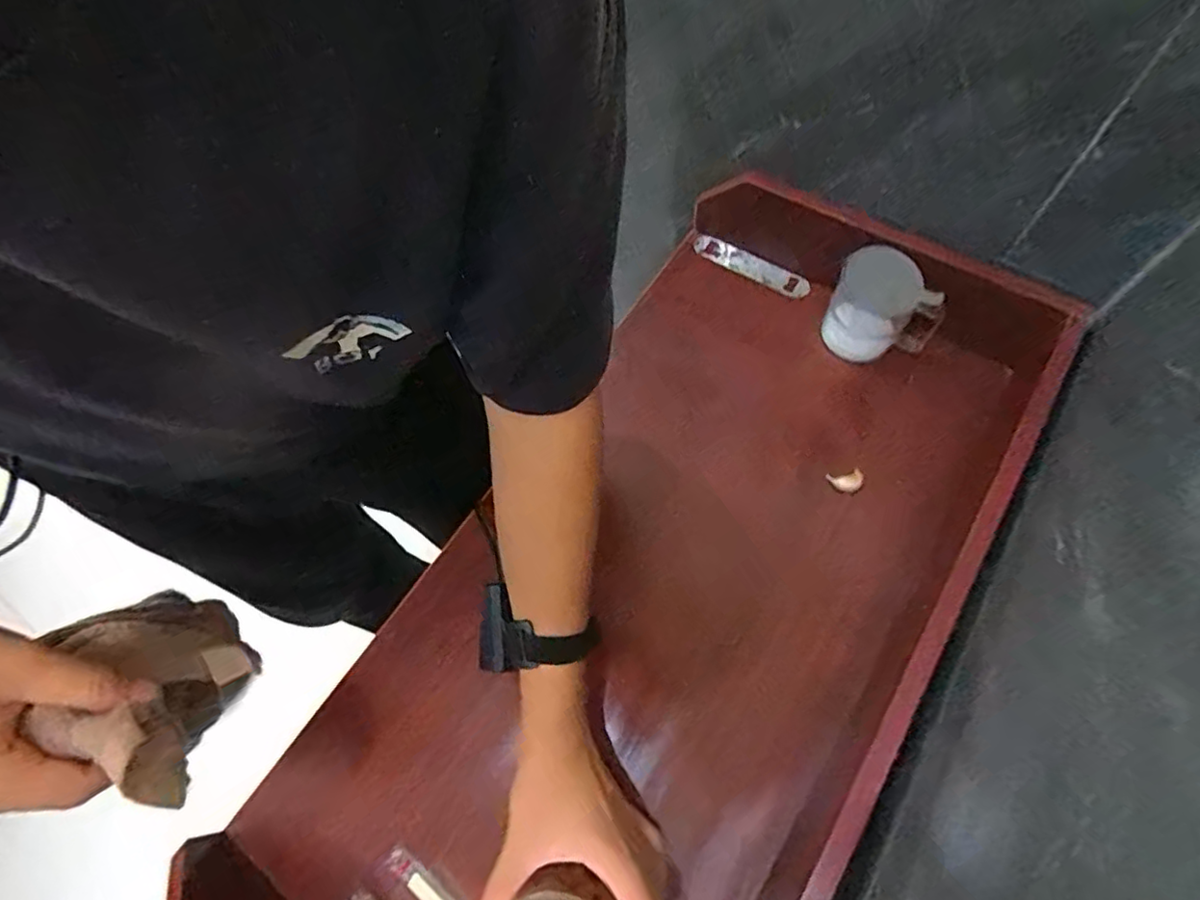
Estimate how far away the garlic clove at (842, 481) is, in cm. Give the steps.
Endpoints: (827, 481), (864, 475)
Real size ≈ 3.7 cm
Size in the image = √((864 − 827)² + (481 − 475)²) = 37 px
Focal length ≈ 610 px
Depth = focal length × real size / size in the image = 610 × 3.7 / 37 = 61.0 cm
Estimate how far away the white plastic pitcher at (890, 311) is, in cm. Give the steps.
Endpoints: (827, 304), (944, 304)
Real size ≈ 12.3 cm
Size in the image = 944 − 827 = 117 px
Depth = focal length × real size / size in the image = 610 × 12.3 / 117 = 64.1 cm
